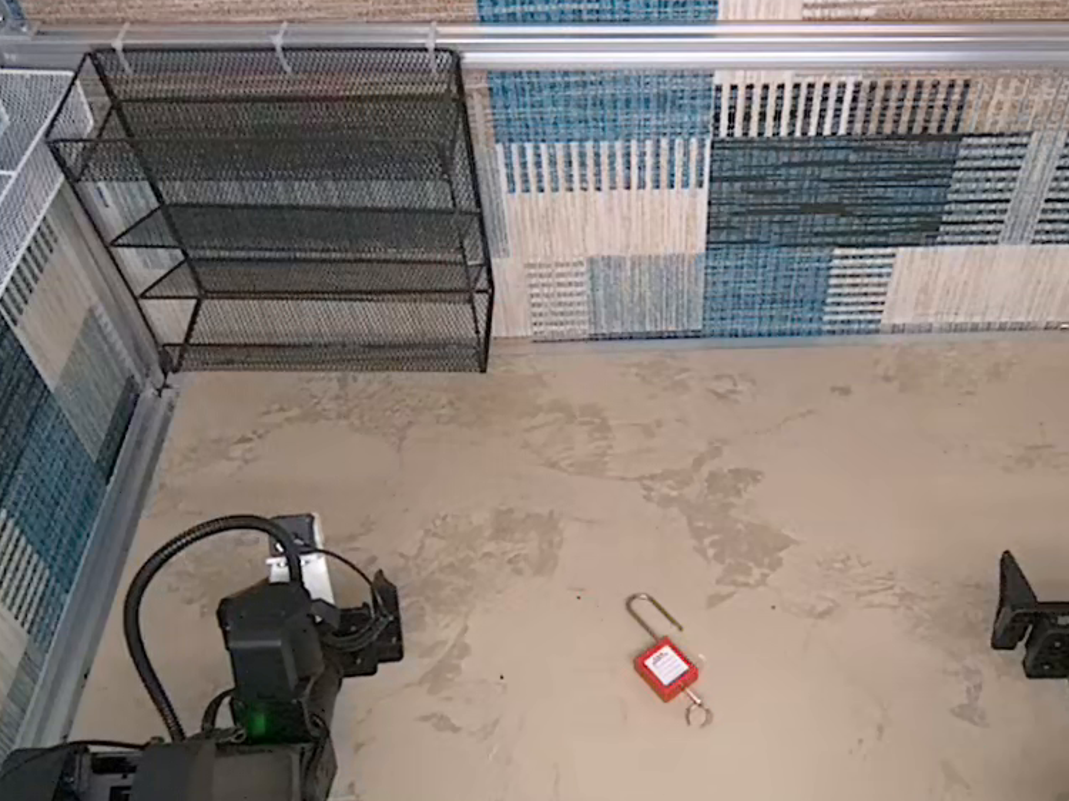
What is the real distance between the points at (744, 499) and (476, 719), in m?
0.349
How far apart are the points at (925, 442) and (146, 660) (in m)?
0.777
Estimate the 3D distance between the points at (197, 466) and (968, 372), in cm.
84.5
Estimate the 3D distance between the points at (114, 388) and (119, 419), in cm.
3.5
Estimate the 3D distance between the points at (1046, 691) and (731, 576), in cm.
29.8
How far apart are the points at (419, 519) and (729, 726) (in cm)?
36.9
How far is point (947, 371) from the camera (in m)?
1.221
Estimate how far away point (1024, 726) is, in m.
0.934
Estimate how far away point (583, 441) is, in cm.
114.9
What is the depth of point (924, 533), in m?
1.064
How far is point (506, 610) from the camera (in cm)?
102.1
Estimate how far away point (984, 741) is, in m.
0.931
